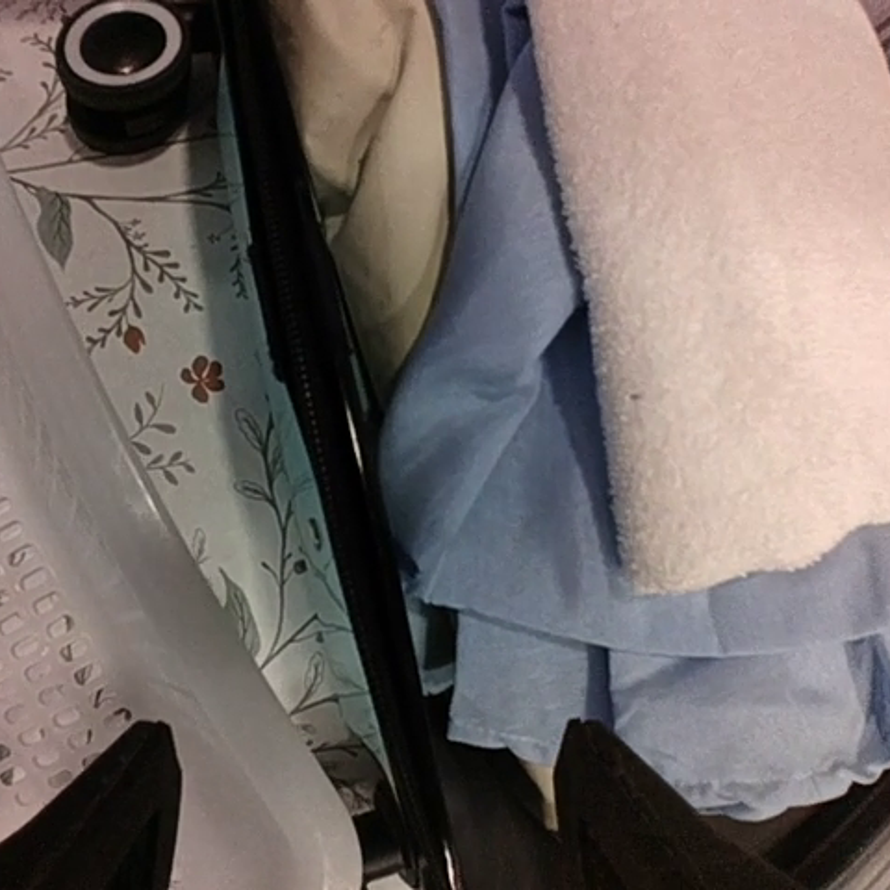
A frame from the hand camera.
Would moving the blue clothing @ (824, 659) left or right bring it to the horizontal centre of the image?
left
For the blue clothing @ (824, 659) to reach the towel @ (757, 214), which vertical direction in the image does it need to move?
up
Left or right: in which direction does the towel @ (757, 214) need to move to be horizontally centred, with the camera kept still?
left
